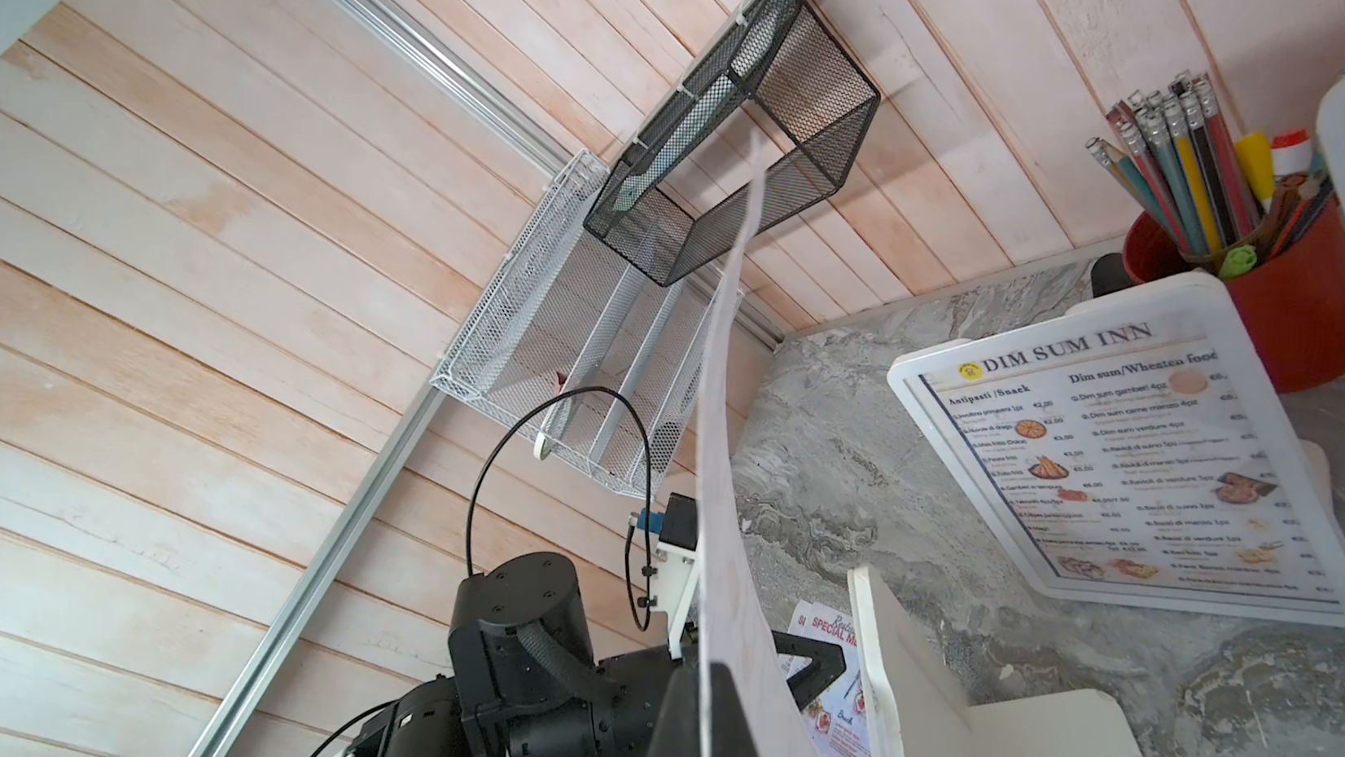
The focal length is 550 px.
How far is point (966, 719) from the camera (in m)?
0.377
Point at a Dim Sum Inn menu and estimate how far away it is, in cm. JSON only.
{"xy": [1107, 425], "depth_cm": 29.4}
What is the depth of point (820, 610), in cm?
59.1
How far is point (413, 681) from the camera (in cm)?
68.6
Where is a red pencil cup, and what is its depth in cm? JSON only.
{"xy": [1303, 300], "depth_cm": 31.8}
